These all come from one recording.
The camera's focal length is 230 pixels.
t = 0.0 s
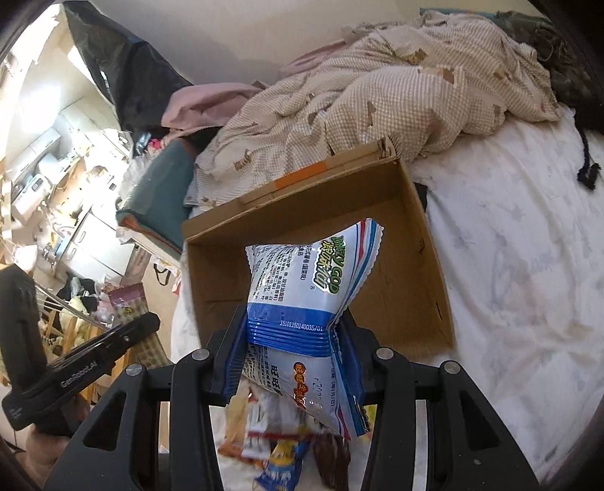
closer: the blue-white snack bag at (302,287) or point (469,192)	the blue-white snack bag at (302,287)
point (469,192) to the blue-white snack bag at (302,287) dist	34 cm
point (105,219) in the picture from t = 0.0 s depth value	208 cm
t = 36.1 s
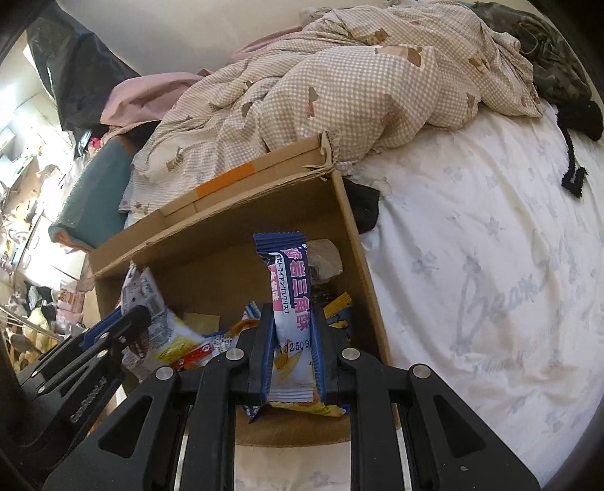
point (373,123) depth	26 cm
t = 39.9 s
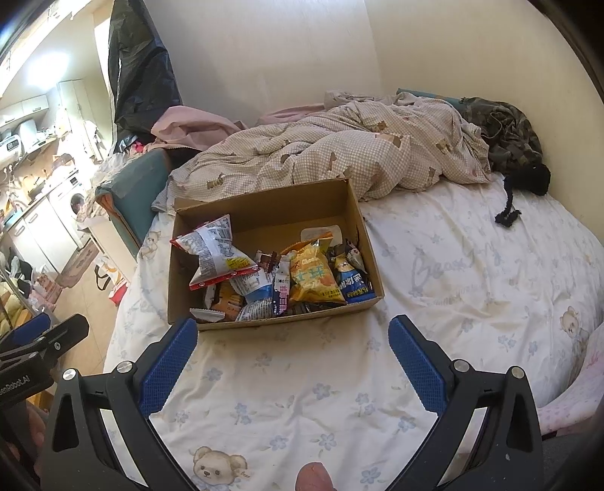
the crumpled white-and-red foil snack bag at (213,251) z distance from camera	30 cm
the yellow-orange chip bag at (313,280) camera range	29 cm
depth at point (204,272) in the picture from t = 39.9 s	29 cm
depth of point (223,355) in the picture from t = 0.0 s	8 cm
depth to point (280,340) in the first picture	9 cm
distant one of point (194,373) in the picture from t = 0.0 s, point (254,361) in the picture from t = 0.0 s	point (254,361) in the picture from t = 0.0 s
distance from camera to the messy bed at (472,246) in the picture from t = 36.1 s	20 cm
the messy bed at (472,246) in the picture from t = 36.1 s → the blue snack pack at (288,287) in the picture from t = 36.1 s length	22 cm
